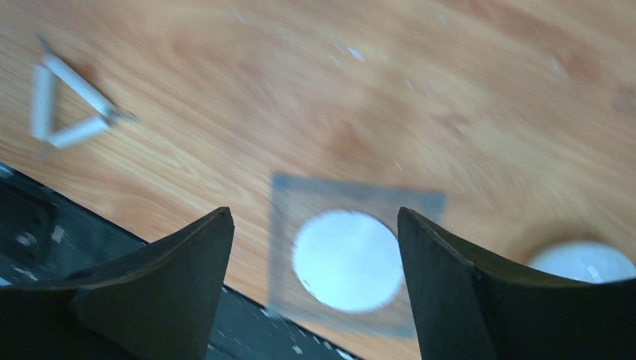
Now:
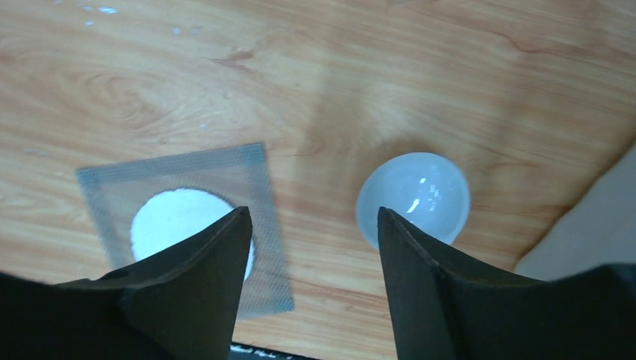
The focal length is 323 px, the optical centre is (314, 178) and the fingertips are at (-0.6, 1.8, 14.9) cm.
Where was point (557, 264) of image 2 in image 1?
out of view
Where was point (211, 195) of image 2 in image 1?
[381, 225]
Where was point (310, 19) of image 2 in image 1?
[532, 103]
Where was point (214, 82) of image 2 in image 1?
[423, 132]
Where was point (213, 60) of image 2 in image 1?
[430, 115]
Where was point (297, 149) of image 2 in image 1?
[474, 207]
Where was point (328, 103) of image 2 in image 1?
[519, 177]
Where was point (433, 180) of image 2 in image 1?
[600, 269]
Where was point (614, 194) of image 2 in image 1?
out of view
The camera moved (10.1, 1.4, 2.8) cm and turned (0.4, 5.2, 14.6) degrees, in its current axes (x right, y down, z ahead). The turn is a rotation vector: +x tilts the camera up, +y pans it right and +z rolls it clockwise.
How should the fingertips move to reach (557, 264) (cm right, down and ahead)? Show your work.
Match in image 1: out of view, so can't triangulate
Depth by eye ≈ 18.5 cm
Right of the camera ≈ 14.1 cm
Down from the camera ≈ 5.0 cm
Offset = (right, down, depth) - fingertips = (14.1, 5.0, 18.5) - (-0.6, 1.8, 14.9) = (14.7, 3.2, 3.6) cm
Between the fingers? no
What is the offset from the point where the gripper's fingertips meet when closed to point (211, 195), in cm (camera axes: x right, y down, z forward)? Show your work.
Match in image 1: (381, 225)
Lens distortion: small
Without the rotation = (381, 225) rotated by (-0.4, -5.2, -14.6) degrees = (361, 212)
Shift in x = 361 - 211 = 150 px
Pixels from centre = 361 - 314 = 47 px
Depth = (focal length × move right - pixels from centre × move ahead) / shift = (323 × 10.1 - 47 × 2.8) / 150 = (3262.3 - 131.6) / 150 = 3130.7 / 150 = 20.9 cm
Right of the camera = (x - centre x) × depth / focal length = (211 - 314) × 20.9 / 323 = -6.7 cm
Down from the camera = (y - centre y) × depth / focal length = (195 - 178) × 20.9 / 323 = 1.1 cm
Offset = (right, down, depth) - fingertips = (-6.7, 1.1, 20.9) - (-0.6, 1.8, 14.9) = (-6.1, -0.7, 6.0) cm
Between the fingers? no
